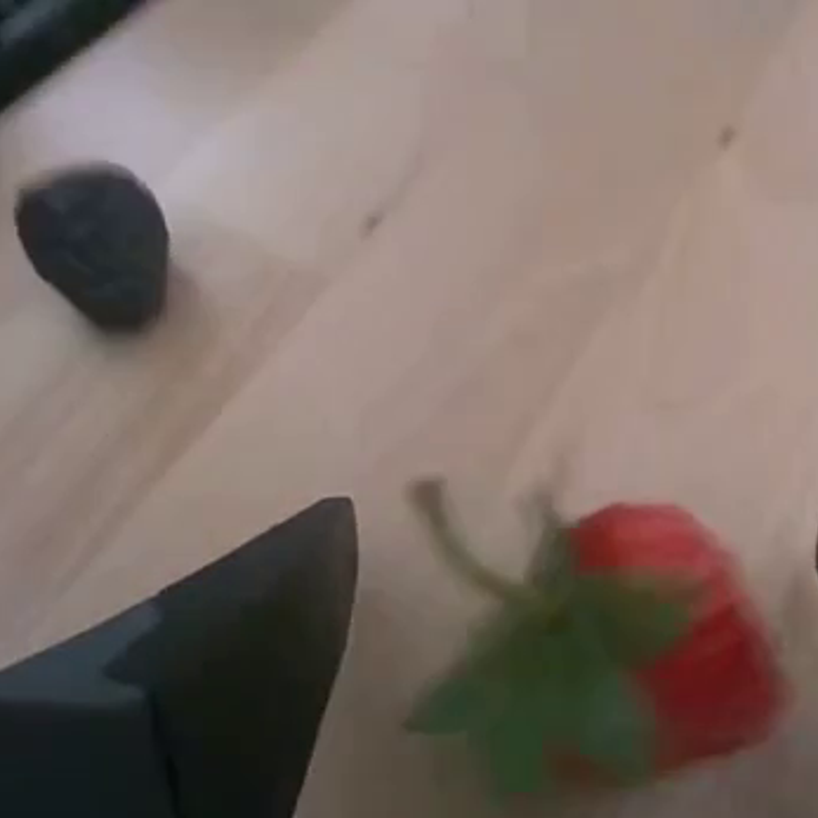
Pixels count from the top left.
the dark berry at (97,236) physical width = 2.2 cm
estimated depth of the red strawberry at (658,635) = 8.9 cm
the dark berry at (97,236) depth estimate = 12.4 cm
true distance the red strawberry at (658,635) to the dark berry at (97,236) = 10.7 cm
